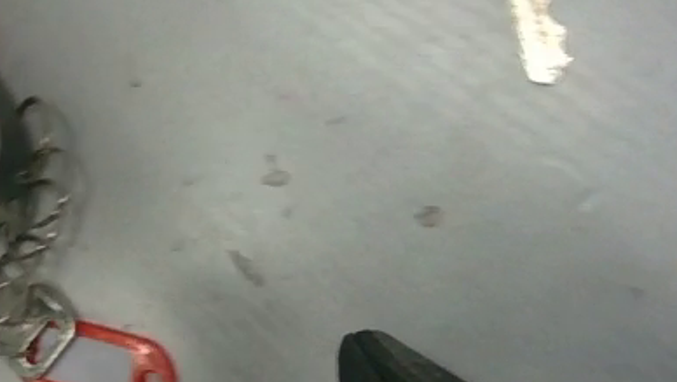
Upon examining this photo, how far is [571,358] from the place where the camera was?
172mm

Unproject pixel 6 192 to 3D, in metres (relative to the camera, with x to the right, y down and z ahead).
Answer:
(-0.093, 0.000, 0.200)

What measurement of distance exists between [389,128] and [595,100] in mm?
42

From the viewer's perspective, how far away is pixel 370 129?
0.594 ft

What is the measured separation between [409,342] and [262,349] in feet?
0.115

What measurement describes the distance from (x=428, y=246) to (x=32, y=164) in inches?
4.21

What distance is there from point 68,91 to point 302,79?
0.064 metres

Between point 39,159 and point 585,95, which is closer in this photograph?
point 585,95

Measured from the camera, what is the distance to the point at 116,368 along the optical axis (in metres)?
0.193

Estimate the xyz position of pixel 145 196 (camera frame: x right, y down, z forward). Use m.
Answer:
(-0.050, 0.001, 0.192)

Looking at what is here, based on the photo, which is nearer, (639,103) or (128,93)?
(639,103)

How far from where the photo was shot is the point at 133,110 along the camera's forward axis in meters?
0.193

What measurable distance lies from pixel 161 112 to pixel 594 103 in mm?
99

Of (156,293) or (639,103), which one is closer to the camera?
(639,103)

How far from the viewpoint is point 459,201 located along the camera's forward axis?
0.582 ft

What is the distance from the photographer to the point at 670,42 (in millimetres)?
170

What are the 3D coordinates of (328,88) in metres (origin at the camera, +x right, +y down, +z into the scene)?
(-0.003, -0.024, 0.183)

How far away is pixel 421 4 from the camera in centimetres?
17.9

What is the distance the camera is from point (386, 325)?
0.180m

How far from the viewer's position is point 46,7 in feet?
0.650

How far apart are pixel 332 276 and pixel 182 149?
0.049 meters
